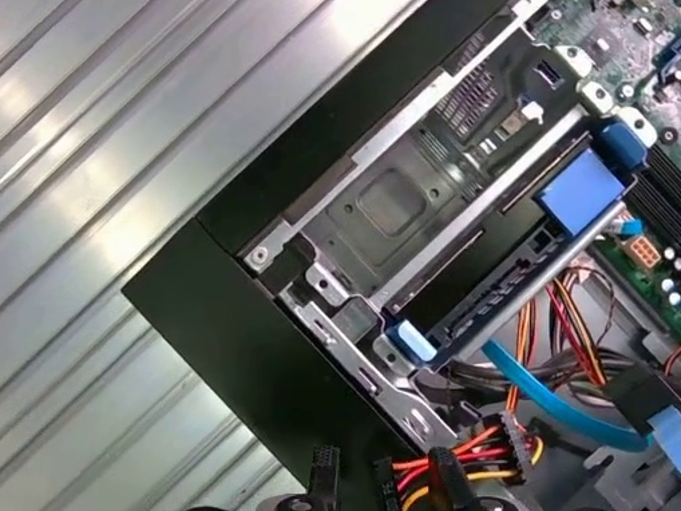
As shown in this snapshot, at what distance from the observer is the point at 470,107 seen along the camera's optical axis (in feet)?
0.93

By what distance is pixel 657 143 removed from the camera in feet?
1.08

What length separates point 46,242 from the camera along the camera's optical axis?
354 millimetres

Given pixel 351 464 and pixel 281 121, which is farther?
pixel 281 121

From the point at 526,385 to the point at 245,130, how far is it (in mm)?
237

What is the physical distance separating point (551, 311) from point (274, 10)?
0.868ft

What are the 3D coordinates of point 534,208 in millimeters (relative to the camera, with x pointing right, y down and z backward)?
(72, -18, -194)

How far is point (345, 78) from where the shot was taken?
177 millimetres

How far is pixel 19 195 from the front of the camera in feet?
1.16

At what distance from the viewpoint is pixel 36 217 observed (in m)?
0.35

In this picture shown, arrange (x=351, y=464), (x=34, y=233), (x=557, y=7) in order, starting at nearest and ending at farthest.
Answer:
(x=351, y=464), (x=557, y=7), (x=34, y=233)

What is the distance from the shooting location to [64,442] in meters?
0.35

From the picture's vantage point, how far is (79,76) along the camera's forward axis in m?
0.36

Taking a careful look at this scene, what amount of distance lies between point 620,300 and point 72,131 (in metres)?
0.38

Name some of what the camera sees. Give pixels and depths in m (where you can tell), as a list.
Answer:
- blue data cable (557, 407)
- metal drive cage (396, 205): 0.346 m
- disk (503, 286): 0.196 m

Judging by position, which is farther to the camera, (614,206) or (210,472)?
(210,472)

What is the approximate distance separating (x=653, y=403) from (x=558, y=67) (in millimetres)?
125

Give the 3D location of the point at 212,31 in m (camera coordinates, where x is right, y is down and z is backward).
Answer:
(-0.085, -0.149, -0.356)
